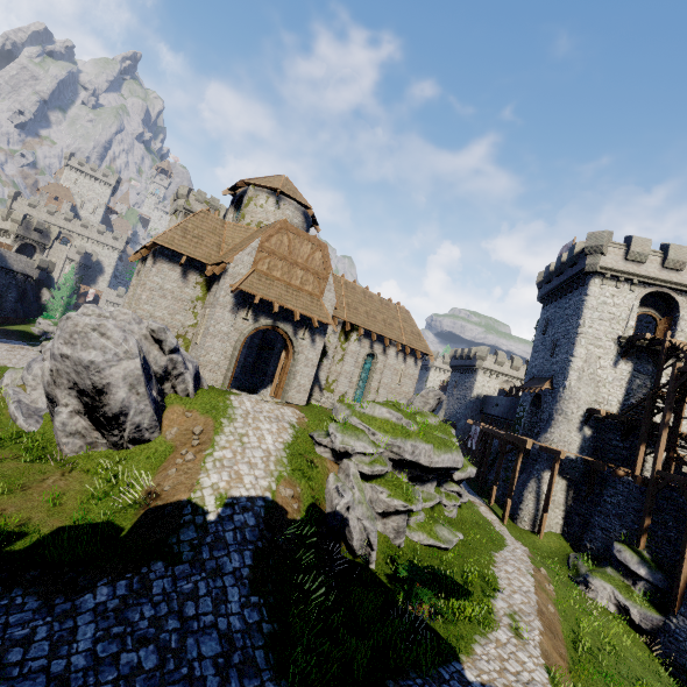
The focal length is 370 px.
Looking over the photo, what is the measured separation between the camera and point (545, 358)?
34126mm

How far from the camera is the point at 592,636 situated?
15.7 m

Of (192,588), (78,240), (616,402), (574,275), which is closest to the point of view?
(192,588)

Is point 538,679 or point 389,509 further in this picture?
point 389,509

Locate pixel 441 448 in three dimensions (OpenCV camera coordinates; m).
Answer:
(4.98, 5.33, 19.10)

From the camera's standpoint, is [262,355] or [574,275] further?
[574,275]

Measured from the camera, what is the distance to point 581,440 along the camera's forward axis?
89.6 ft

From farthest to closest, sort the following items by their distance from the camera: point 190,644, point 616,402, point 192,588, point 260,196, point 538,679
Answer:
point 616,402 > point 260,196 > point 538,679 > point 192,588 > point 190,644

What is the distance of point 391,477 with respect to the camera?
16.4 metres

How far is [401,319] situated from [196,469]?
21.3m

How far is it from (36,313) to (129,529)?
65893 millimetres

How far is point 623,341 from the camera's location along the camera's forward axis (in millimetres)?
28020

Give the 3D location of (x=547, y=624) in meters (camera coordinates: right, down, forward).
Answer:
(7.57, 10.42, 14.15)

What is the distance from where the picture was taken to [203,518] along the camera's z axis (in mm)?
10194

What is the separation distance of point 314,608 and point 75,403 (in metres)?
10.7

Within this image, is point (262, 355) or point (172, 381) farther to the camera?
point (262, 355)

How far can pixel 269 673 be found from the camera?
740 cm

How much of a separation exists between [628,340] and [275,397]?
85.4 ft

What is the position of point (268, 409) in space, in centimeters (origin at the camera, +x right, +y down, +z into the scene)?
(-354, 306, 1747)

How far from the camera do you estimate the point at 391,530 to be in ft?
50.2

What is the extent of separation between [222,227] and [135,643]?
1940 cm

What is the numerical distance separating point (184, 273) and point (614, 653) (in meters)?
25.1

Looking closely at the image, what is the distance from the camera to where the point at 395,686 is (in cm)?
849
